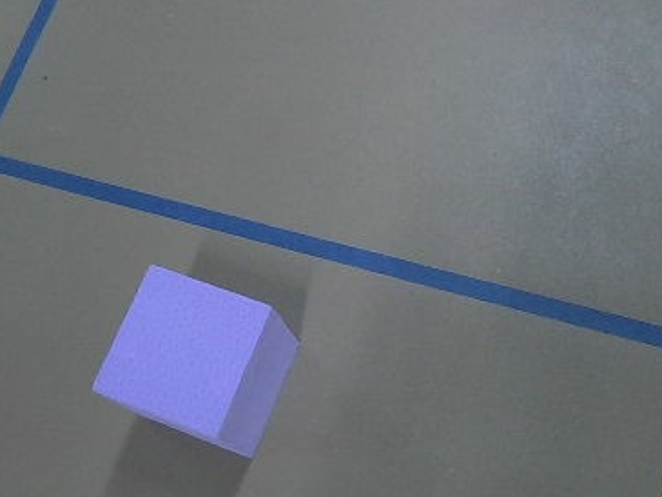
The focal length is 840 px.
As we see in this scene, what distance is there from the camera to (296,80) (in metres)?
0.47

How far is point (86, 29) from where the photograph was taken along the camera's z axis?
0.50m

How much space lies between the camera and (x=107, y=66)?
493mm

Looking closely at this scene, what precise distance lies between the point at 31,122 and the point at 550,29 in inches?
11.57

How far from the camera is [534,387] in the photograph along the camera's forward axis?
38.8 cm

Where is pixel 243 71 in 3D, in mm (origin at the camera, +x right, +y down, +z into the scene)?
(-48, -98, 477)

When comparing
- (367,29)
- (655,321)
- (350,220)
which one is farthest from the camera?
(367,29)

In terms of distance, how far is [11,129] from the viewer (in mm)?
488

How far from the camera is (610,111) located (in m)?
0.43

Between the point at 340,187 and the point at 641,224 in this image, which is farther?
the point at 340,187

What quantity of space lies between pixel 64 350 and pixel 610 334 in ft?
0.90

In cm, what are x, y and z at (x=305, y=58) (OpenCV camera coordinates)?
(-1.4, -10.5, 47.3)

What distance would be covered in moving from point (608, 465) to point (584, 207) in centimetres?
12.7

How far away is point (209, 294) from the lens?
366 mm

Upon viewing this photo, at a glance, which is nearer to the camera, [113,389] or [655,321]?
[113,389]

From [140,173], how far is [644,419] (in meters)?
0.29

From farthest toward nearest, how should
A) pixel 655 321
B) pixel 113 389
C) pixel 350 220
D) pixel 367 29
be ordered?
pixel 367 29 > pixel 350 220 > pixel 655 321 > pixel 113 389

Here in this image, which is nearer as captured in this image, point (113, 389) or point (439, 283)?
point (113, 389)

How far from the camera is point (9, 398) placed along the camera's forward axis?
1.408 feet

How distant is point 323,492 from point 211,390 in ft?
0.27

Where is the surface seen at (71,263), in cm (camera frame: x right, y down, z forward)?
(-13.8, 0.9, 45.1)

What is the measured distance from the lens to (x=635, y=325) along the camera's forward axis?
1.283ft

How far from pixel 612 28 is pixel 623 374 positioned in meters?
0.19
